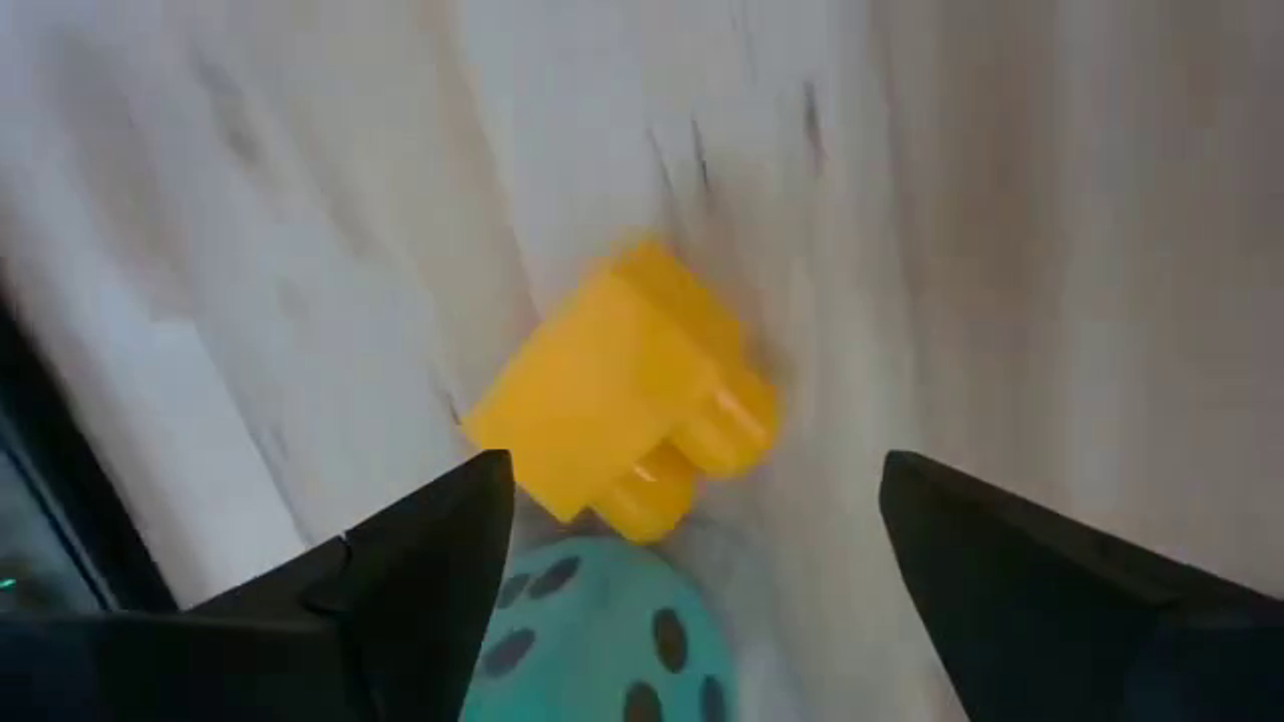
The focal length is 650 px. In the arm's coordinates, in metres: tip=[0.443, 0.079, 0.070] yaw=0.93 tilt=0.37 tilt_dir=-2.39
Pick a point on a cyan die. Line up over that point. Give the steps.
Cyan die: at (600, 622)
Spot straight below the gripper: (760, 398)
Error right in the picture ≈ -0.040 m
Error up in the picture ≈ -0.067 m
Picture right, in the arm's axes = (cos(yaw), sin(yaw)) = (cos(0.93), sin(0.93)) = (0.598, 0.802)
Picture up, in the arm's axes = (-sin(yaw), cos(yaw)) = (-0.802, 0.598)
Move = error right · picture right + error up · picture up = -0.040 · (0.598, 0.802) + (-0.067) · (-0.802, 0.598) = (0.030, -0.072) m
Target = tip + move = (0.443, 0.079) + (0.030, -0.072) = (0.473, 0.007) m
Length of the move = √(0.030² + (-0.072)²) = 0.078 m
Lined up to begin with (within 0.02 m)? 0.078 ≥ 0.02, so no
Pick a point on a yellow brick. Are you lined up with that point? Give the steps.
Yellow brick: at (624, 392)
Spot straight below the gripper: (760, 398)
Error right in the picture ≈ -0.030 m
Error up in the picture ≈ 0.001 m
Picture right, in the arm's axes = (cos(yaw), sin(yaw)) = (cos(0.93), sin(0.93)) = (0.598, 0.802)
Picture up, in the arm's axes = (-sin(yaw), cos(yaw)) = (-0.802, 0.598)
Move = error right · picture right + error up · picture up = -0.030 · (0.598, 0.802) + 0.001 · (-0.802, 0.598) = (-0.019, -0.023) m
Target = tip + move = (0.443, 0.079) + (-0.019, -0.023) = (0.424, 0.056) m
Length of the move = √((-0.019)² + (-0.023)²) = 0.030 m
Lined up (within 0.02 m)? 0.030 ≥ 0.02, so no
